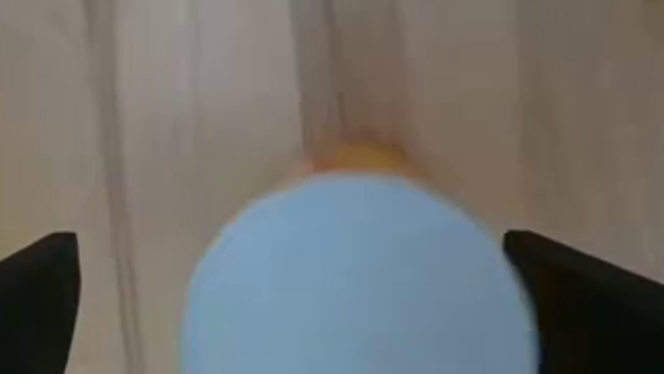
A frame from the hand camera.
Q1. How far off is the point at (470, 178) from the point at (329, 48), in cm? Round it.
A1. 4

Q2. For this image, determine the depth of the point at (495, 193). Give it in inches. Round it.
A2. 6

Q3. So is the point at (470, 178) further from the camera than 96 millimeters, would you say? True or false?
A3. True.

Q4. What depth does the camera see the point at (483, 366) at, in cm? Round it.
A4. 8

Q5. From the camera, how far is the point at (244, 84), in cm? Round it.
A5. 14

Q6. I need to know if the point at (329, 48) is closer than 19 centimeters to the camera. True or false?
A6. True.

